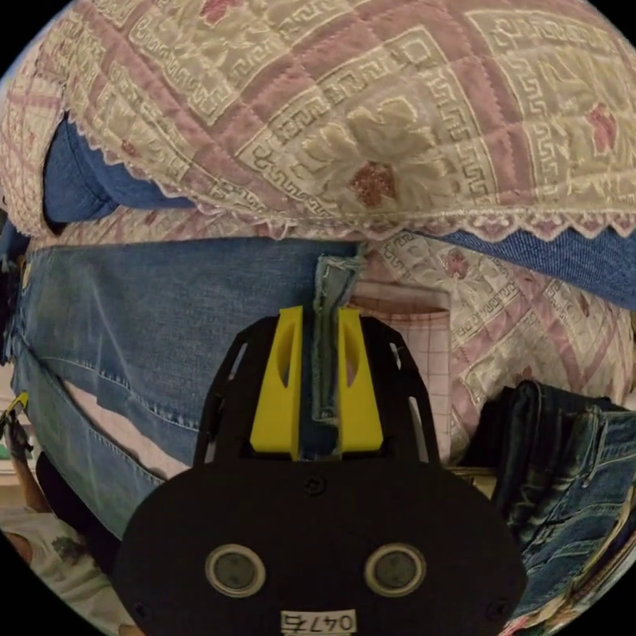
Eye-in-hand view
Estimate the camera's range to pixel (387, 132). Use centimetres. about 13.9 cm
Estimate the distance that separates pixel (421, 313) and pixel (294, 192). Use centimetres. about 23.9 cm
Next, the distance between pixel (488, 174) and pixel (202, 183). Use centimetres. about 31.8 cm
